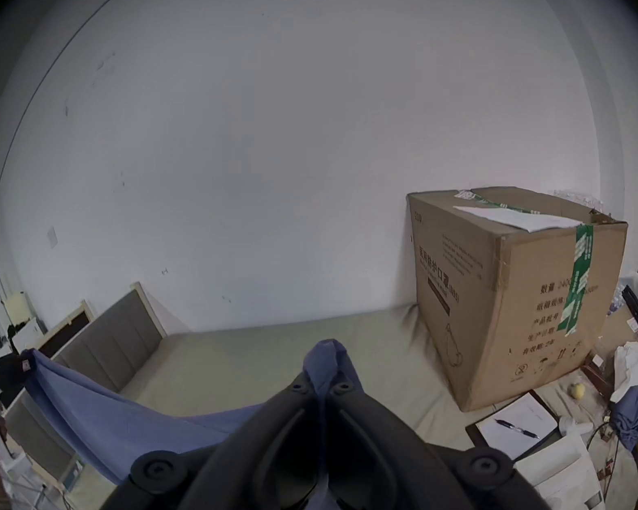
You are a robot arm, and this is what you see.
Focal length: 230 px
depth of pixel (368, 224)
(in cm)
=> 92.6 centimetres.
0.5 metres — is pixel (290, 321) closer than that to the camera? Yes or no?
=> No.
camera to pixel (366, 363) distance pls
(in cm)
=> 73.2 centimetres.
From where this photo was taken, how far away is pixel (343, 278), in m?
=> 1.012 metres.
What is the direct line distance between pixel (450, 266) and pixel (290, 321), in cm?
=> 79.9 centimetres.
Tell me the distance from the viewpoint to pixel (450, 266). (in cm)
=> 55.0 centimetres.
